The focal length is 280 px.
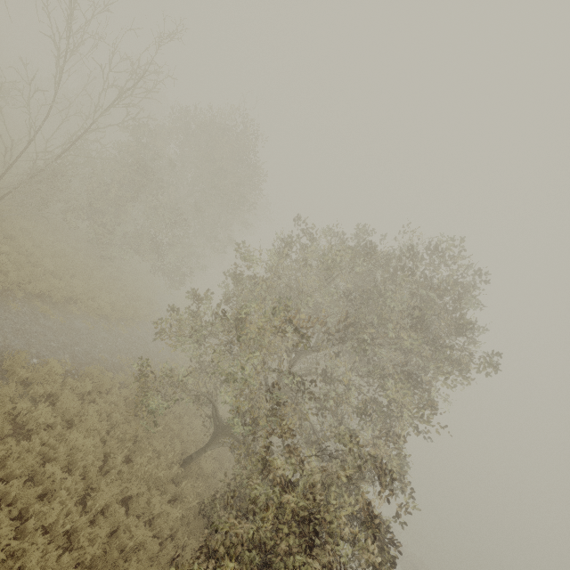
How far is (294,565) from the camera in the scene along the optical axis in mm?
4730

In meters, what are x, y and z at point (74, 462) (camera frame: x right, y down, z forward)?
(-5.68, 4.80, 7.69)

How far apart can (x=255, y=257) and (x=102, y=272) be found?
14.0 meters

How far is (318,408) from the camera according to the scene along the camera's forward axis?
32.7 feet

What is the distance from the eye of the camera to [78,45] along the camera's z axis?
11.1 meters

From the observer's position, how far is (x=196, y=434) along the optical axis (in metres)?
13.8

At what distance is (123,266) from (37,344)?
13.3 m

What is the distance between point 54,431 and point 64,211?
1389 centimetres

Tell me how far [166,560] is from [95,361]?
292 inches

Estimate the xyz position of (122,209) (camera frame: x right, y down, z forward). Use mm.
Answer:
(-10123, -4687, 17750)

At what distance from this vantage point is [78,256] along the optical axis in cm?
1638

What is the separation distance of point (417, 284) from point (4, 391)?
1163 cm

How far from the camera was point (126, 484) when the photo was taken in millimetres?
8164

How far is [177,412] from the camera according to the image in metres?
13.4

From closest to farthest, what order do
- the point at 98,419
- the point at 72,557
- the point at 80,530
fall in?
the point at 72,557
the point at 80,530
the point at 98,419

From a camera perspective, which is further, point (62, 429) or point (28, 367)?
point (28, 367)

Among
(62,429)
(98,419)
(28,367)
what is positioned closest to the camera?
(62,429)

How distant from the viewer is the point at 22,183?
11.7 meters

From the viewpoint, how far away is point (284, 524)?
18.2ft

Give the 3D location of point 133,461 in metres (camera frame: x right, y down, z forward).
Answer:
(-5.09, 5.92, 9.55)

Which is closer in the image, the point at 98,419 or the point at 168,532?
the point at 168,532
